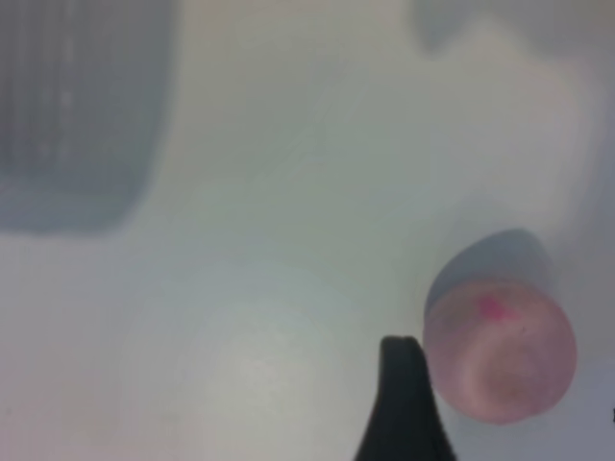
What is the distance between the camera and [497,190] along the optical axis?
257 mm

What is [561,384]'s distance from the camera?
23.9 cm

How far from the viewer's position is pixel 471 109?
0.253 metres

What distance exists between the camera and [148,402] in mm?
290

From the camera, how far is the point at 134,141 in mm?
270

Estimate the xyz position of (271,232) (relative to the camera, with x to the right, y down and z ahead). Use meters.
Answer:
(-0.022, 0.007, 0.270)

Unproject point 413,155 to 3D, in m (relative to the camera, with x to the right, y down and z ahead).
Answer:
(0.054, -0.034, 0.257)

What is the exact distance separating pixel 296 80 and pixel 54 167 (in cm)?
14.2

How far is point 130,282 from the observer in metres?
0.280

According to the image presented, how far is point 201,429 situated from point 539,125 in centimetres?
25.1

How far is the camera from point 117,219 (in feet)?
0.902

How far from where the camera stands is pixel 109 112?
27.0 centimetres

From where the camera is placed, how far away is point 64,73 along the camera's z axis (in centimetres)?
26.9

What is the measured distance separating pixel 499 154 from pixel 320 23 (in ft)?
0.374

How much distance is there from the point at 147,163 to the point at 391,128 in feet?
0.436

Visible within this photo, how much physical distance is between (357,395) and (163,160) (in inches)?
6.63

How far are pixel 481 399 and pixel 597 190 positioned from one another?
0.122 meters

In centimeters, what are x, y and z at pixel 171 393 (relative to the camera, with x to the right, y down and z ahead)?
(-8.1, 10.1, 28.8)
